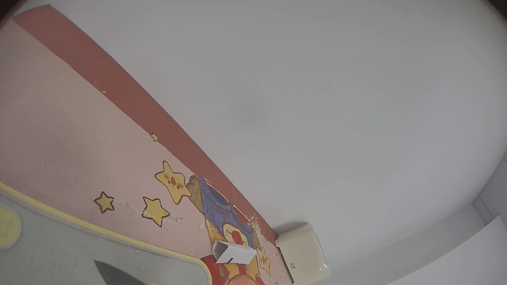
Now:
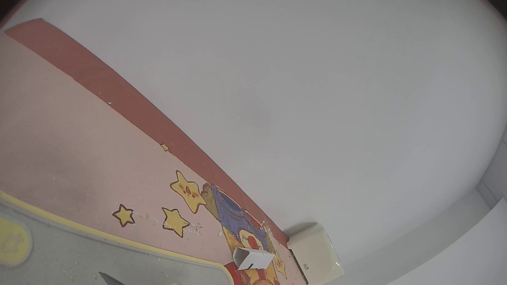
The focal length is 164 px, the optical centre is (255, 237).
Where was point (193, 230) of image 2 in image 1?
[172, 221]
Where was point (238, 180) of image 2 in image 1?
[230, 174]
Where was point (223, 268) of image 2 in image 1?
[202, 263]
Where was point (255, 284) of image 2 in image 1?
[234, 279]
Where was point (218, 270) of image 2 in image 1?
[196, 265]
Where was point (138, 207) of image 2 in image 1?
[118, 195]
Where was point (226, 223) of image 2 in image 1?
[210, 216]
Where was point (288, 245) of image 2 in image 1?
[276, 243]
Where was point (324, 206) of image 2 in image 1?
[316, 207]
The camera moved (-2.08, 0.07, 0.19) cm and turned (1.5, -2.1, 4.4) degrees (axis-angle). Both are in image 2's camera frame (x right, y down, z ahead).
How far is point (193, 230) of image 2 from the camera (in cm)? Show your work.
Match in image 1: (172, 221)
Lens distortion: too large to triangulate
Estimated depth ≈ 19.5 cm
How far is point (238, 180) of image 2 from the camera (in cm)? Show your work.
Match in image 1: (230, 174)
Lens distortion: small
Corrected for the turn = (230, 174) rotated by (-1.5, 2.1, -4.4) degrees = (232, 181)
Parallax in x = 232 − 238 = -6 px, too small to triangulate
Estimated depth ≈ 42.9 cm
